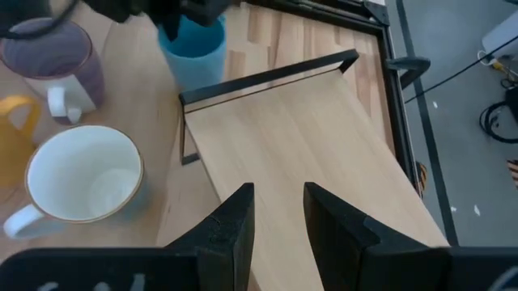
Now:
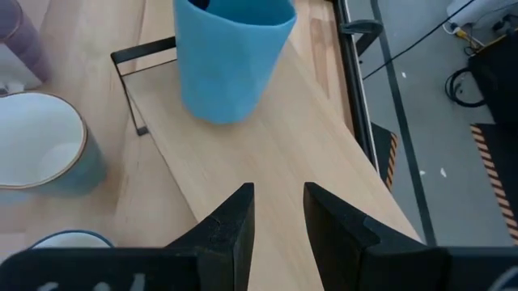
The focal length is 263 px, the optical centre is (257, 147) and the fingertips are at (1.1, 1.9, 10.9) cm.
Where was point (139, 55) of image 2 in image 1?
[206, 97]
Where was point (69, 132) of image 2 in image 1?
[123, 161]
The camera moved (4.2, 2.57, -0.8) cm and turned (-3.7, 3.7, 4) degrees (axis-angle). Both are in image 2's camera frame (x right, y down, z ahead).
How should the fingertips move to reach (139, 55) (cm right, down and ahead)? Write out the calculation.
In image 1: (206, 97)
Lens distortion: small
Without the rotation = (206, 97) rotated by (3.7, -3.7, -4) degrees = (183, 83)
Parallax in x = 183 - 139 = 44 px
Pixels from centre = 183 - 257 = -74 px
Depth = (focal length · move right - pixels from centre · move ahead) / parallax = (263 · 4.2 - (-74) · (-0.8)) / 44 = (1104.6 - 59.2) / 44 = 1045.4 / 44 = 23.8 cm
Right of the camera ≈ -10.8 cm
Down from the camera ≈ -8.5 cm
From the fingertips = (right, down, depth) - fingertips = (-10.8, -8.5, 23.8) - (1.1, 1.9, 10.9) = (-11.9, -10.4, 12.9) cm
Is that point where the fingertips would close? no
